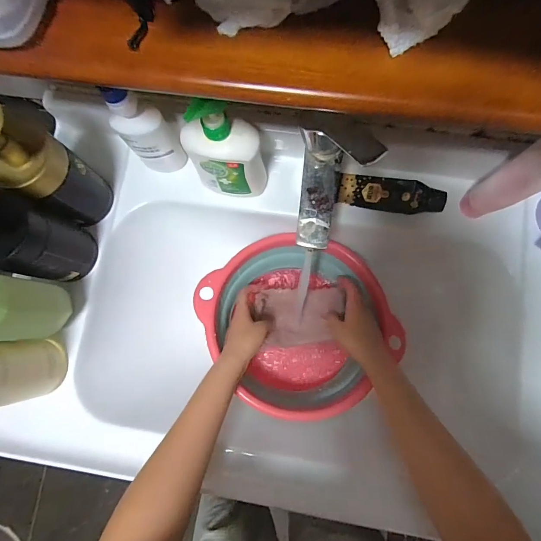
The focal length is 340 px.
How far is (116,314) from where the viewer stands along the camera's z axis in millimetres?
514

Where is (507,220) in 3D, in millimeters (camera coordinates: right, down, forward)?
(333, -70, 472)

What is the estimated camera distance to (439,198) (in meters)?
0.46

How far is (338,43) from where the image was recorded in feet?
0.73

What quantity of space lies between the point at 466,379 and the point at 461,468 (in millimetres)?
172

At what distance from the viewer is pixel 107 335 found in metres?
0.50

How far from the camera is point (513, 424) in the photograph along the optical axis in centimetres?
43.5

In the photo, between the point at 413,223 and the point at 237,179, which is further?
the point at 413,223

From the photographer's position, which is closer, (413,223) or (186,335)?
(413,223)

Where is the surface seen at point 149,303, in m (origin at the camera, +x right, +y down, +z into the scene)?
(-0.201, 0.055, 0.556)

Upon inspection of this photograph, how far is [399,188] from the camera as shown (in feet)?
1.57

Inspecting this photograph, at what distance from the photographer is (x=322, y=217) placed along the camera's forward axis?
1.253 feet

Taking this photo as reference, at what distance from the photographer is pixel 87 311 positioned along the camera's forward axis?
19.03 inches

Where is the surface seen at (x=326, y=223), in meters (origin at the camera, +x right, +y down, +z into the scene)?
(0.063, -0.053, 0.381)

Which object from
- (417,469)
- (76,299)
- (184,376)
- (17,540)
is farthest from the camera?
(17,540)

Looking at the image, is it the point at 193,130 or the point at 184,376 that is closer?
the point at 193,130

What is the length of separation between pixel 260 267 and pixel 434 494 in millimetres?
369

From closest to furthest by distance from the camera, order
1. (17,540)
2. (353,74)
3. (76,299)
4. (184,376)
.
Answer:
(353,74) < (76,299) < (184,376) < (17,540)

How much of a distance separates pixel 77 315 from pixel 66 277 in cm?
6.0

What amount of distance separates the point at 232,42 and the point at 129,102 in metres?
0.20

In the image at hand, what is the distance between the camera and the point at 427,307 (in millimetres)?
520

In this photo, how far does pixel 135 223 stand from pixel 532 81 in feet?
1.64

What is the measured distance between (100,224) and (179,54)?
331 millimetres
